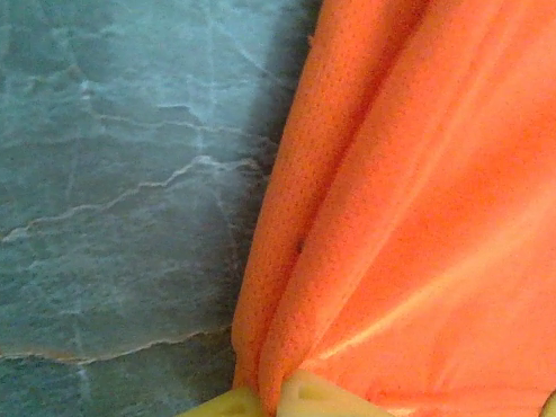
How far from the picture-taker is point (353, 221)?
0.09 m

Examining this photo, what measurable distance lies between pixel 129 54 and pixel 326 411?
6.7 cm

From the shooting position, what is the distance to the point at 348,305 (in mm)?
96

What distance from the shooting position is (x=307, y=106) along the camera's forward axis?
8.4 centimetres

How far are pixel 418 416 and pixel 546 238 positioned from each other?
6.5 cm

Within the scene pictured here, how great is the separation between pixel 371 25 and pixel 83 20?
0.05 m

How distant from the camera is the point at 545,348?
150 mm

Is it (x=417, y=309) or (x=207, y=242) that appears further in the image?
(x=417, y=309)

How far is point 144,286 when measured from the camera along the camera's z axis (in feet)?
0.27

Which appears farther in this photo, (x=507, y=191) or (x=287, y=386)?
(x=507, y=191)

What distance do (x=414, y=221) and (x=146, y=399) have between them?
0.07m

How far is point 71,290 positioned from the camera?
0.08 metres

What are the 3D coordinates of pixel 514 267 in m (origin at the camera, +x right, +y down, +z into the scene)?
(0.069, 0.017, 0.129)

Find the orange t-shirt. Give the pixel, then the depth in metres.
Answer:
(451, 187), 0.106 metres

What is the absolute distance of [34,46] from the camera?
0.211ft

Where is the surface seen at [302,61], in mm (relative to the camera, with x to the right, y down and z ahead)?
(5, -28, 87)

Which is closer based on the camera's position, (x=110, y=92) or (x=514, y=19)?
(x=110, y=92)

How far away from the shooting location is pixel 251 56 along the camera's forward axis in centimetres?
8.1
